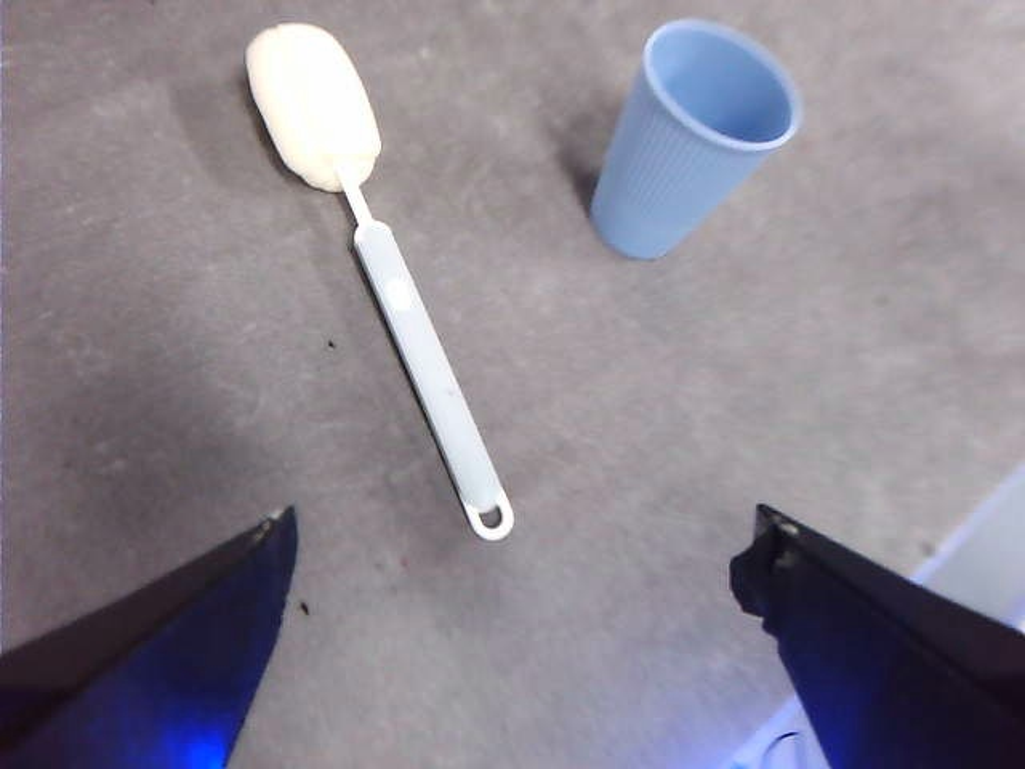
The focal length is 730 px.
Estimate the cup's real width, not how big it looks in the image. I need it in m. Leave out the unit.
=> 0.069
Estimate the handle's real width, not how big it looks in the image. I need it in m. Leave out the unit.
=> 0.019
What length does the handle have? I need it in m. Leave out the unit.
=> 0.171
